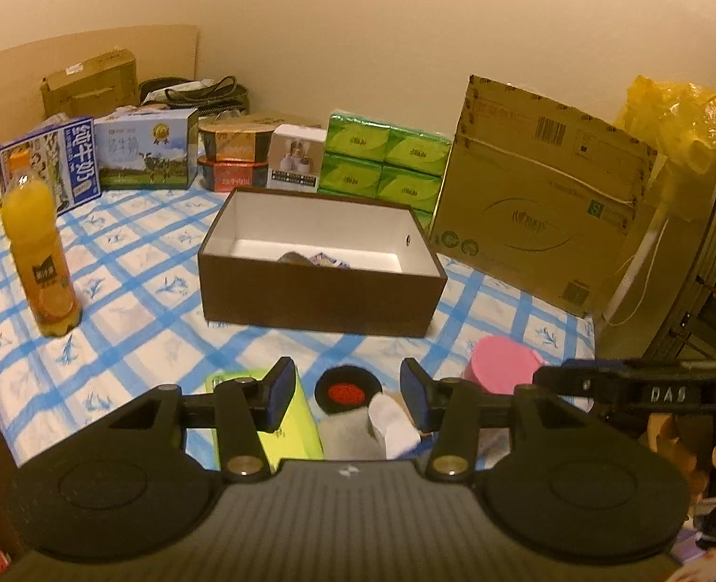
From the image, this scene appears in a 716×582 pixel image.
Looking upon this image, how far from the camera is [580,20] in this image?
684 mm

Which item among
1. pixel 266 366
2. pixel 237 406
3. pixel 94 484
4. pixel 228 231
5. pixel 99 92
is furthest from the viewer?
pixel 99 92

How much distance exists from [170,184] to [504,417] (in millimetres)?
951

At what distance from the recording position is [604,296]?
3.055 ft

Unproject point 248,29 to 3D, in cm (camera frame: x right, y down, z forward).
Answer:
(-50.5, -122.4, 125.3)

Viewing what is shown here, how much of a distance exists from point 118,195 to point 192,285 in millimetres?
471

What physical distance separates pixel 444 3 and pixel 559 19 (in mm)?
405

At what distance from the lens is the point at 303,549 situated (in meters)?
0.041

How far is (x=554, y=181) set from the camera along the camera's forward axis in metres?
0.569

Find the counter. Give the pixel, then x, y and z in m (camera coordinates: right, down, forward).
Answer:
[137,306], at (-0.347, 0.027, 0.475)

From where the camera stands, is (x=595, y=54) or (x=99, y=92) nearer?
(x=595, y=54)

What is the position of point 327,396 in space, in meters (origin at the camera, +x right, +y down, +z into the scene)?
(-0.036, 0.128, 0.413)

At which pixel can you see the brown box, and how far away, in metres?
(320,301), 0.480 metres

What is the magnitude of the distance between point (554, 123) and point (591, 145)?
0.081 m

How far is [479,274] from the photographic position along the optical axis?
2.390 feet

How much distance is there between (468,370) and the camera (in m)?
0.342

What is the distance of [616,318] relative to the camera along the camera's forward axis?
91.2 centimetres

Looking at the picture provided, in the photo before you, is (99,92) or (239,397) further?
(99,92)

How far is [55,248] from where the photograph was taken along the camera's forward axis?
0.344m
